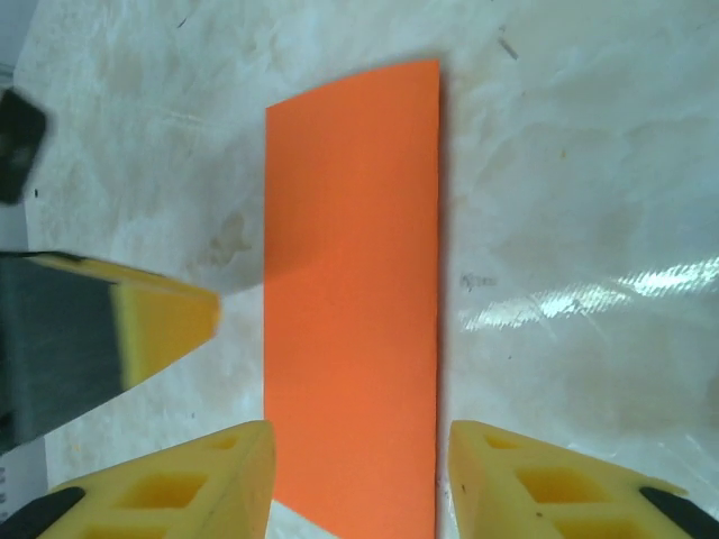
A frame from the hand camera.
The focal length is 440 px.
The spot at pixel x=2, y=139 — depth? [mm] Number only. 146
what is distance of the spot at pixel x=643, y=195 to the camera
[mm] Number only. 123
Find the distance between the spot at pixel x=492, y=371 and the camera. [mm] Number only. 153
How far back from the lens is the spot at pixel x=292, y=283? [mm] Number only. 223
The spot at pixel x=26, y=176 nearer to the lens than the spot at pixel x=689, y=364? No.
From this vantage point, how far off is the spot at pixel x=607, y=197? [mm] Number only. 129
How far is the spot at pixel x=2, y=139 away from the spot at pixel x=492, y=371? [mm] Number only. 183
